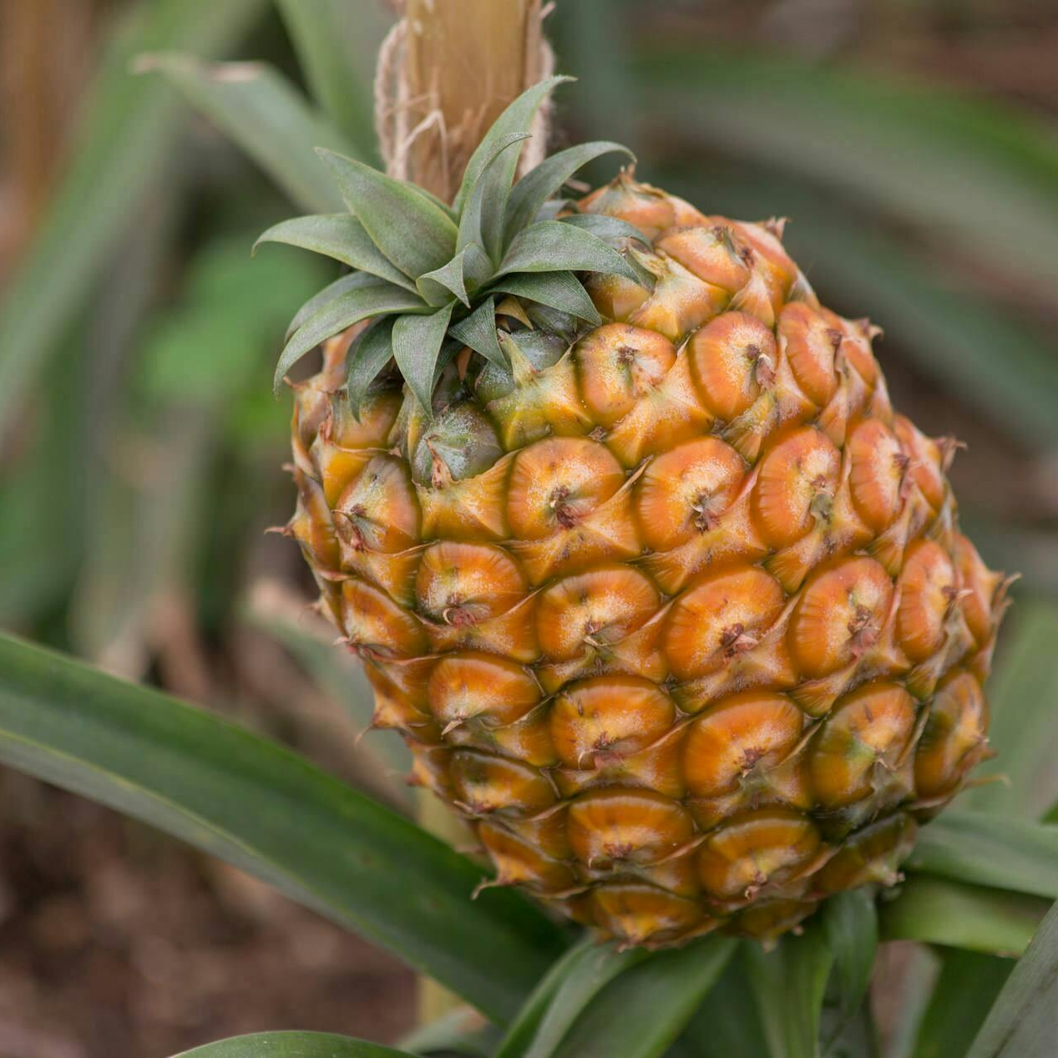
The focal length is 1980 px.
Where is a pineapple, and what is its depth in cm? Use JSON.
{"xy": [631, 543], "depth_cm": 38.5}
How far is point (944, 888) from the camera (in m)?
0.43
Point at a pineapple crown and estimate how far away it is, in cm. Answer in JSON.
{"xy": [449, 255], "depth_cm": 40.1}
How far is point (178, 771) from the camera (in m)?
0.43
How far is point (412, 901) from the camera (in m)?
0.44
